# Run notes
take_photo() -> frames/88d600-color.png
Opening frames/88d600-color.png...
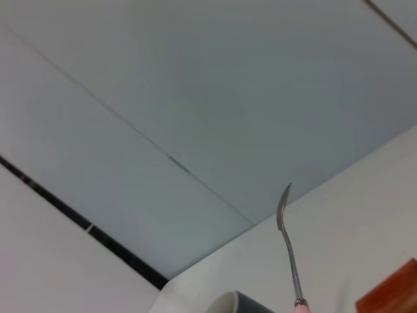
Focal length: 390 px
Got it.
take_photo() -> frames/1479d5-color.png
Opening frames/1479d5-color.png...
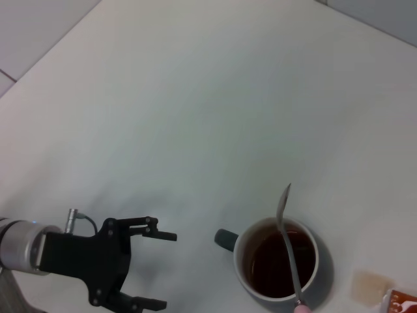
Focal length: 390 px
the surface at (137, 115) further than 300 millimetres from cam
Yes
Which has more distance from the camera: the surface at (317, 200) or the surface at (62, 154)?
The surface at (62, 154)
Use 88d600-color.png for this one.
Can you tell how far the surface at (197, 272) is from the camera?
814 millimetres
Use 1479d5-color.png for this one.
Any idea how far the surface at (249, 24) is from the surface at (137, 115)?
221 millimetres
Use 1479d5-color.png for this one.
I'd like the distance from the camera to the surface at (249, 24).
602 millimetres
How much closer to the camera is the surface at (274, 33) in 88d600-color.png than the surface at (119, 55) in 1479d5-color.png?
209 millimetres
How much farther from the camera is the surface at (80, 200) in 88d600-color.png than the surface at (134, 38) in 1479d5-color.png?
220 millimetres
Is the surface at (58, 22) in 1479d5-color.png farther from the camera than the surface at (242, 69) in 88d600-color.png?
Yes
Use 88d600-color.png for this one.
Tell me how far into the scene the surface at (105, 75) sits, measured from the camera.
624 millimetres
